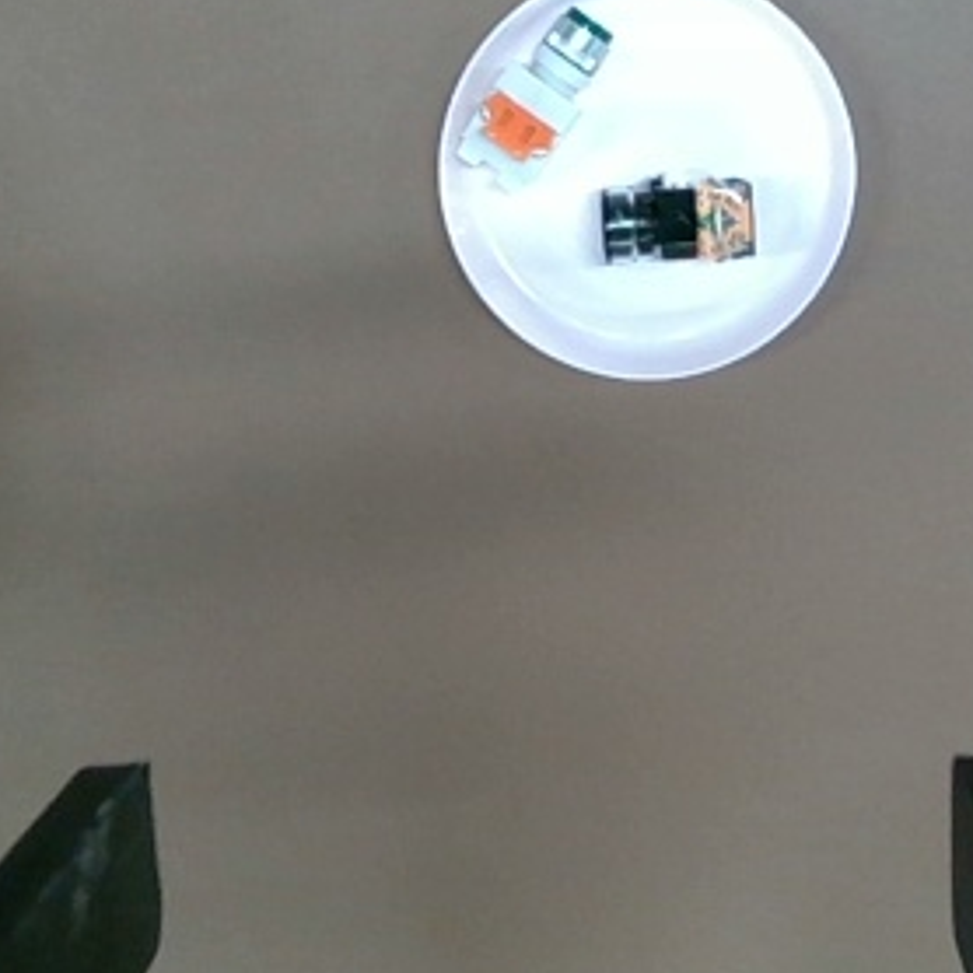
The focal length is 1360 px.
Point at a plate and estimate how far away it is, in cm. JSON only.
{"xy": [715, 85], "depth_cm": 61.1}
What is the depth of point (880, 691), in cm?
65.3
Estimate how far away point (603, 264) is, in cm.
62.5
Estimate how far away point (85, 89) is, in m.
0.622
